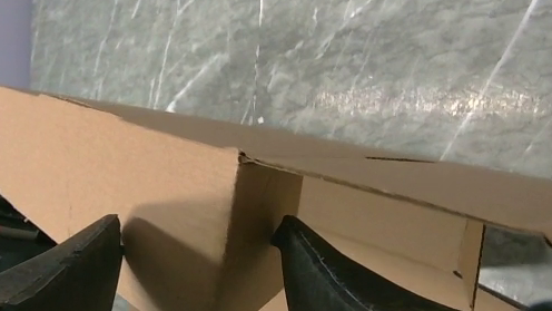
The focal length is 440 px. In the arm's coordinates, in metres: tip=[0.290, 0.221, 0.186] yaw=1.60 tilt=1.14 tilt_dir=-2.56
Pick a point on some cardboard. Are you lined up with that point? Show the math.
Cardboard: pixel (200, 191)
Where the gripper would land if lowered vertically: (199, 226)
Offset right in the image ≈ 0.016 m
Offset up in the image ≈ 0.014 m
Image right, in the arm's axes = (cos(yaw), sin(yaw)) = (cos(1.60), sin(1.60)) = (-0.029, 1.000)
Image up, in the arm's axes = (-sin(yaw), cos(yaw)) = (-1.000, -0.029)
Move = offset right · image right + offset up · image up = 0.016 · (-0.029, 1.000) + 0.014 · (-1.000, -0.029) = (-0.014, 0.016) m
New position = tip + move = (0.290, 0.221) + (-0.014, 0.016) = (0.276, 0.237) m
Distance to move = √((-0.014)² + 0.016²) = 0.021 m
Lined up (within 0.02 m)? 0.021 ≥ 0.02, so no
